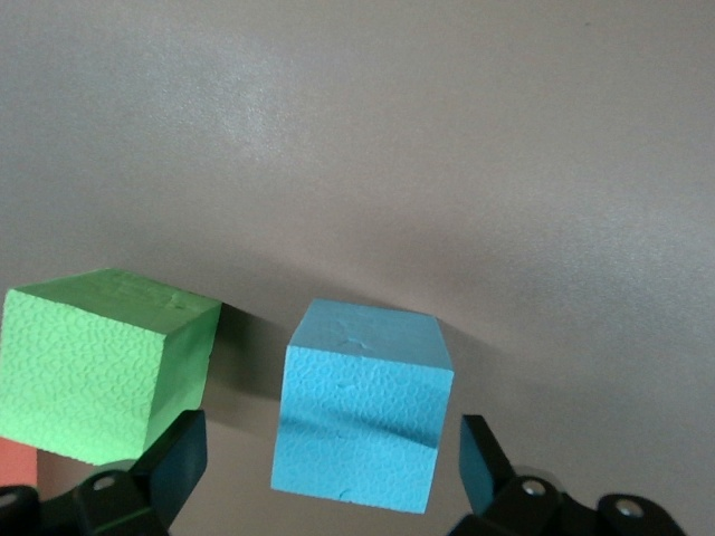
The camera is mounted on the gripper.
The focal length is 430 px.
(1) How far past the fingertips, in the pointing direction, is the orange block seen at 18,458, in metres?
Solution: Around 0.058 metres forward.
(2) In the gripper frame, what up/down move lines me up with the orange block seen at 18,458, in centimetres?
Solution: Move 4.1 centimetres down.
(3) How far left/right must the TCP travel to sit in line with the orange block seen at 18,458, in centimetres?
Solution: Looks like 17.0 centimetres left.
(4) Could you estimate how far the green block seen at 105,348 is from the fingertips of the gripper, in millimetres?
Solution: About 90 millimetres straight-line.
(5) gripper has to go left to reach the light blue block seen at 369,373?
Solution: nope
